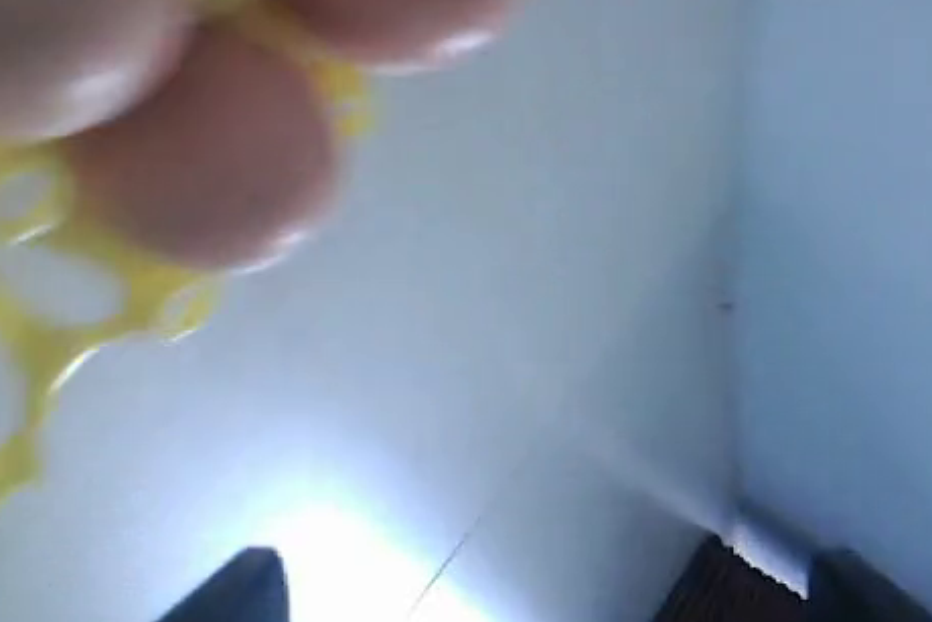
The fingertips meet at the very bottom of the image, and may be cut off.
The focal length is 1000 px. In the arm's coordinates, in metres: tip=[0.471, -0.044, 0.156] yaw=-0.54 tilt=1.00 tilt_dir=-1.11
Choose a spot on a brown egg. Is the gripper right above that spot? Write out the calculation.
Brown egg: pixel (215, 173)
Where the gripper would land: (8, 224)
Gap right in the image ~ 0.027 m
Gap up in the image ~ 0.003 m
Image right, in the arm's axes = (cos(yaw), sin(yaw)) = (cos(-0.54), sin(-0.54)) = (0.858, -0.514)
Image up, in the arm's axes = (-sin(yaw), cos(yaw)) = (0.514, 0.858)
Move = gap right * image right + gap up * image up = 0.027 * (0.858, -0.514) + 0.003 * (0.514, 0.858) = (0.025, -0.011) m
Target = tip + move = (0.471, -0.044) + (0.025, -0.011) = (0.496, -0.055) m
Distance to move = sqrt(0.025**2 + (-0.011)**2) = 0.027 m
Lined up (within 0.02 m)? 0.027 >= 0.02, so no
